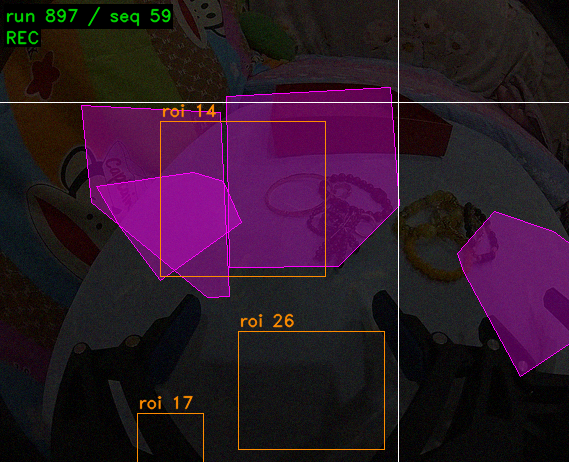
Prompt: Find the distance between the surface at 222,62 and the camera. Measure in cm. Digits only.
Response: 34.9

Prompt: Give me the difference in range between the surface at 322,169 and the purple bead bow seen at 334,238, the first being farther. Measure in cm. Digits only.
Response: 7.4

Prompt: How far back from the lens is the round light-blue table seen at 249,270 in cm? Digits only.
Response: 15.0

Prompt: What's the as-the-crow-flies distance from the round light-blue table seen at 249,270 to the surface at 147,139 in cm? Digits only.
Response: 25.5

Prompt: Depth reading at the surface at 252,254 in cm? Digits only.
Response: 16.0

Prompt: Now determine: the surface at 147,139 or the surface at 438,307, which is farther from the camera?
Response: surface at 147,139

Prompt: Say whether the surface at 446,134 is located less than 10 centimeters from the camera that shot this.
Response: no

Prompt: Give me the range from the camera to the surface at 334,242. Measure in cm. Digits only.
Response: 14.9

